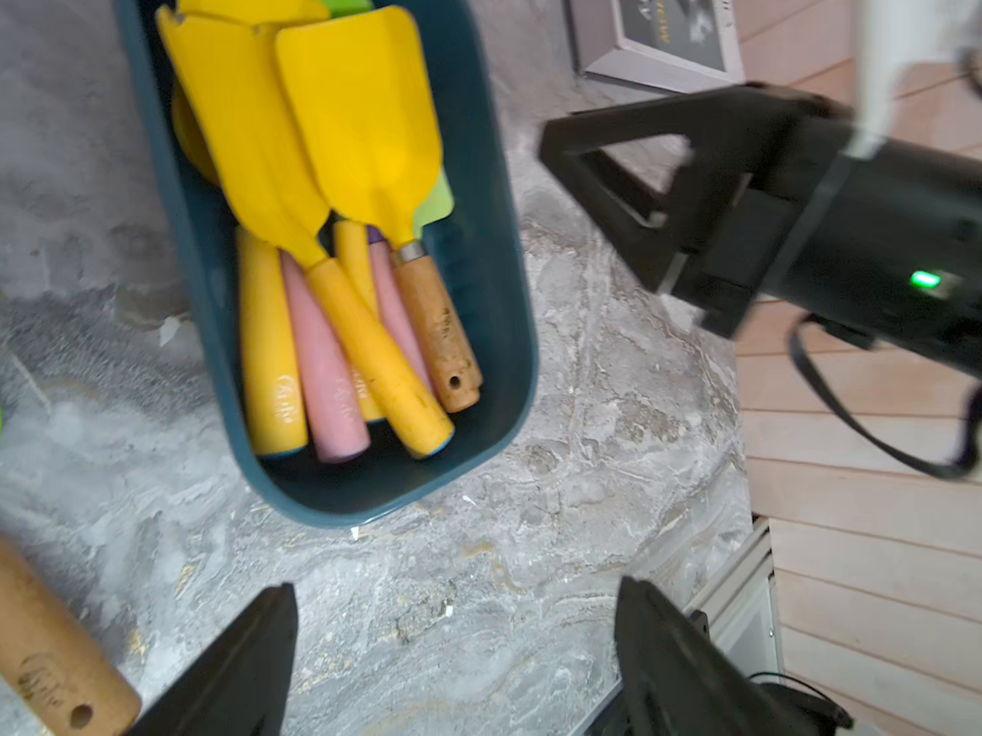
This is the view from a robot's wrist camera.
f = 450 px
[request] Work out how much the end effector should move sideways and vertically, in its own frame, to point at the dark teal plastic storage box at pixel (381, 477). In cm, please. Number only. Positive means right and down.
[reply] [-3.5, 5.6]
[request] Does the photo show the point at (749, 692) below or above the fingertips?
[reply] below
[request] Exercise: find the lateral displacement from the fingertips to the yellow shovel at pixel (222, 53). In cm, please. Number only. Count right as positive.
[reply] -8.8
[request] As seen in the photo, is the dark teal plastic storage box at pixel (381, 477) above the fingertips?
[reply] yes
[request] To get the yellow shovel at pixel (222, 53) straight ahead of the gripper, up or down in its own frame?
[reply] up
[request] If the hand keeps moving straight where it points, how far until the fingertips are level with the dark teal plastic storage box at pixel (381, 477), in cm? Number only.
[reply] 9.7
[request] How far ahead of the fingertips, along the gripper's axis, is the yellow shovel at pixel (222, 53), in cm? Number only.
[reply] 13.4
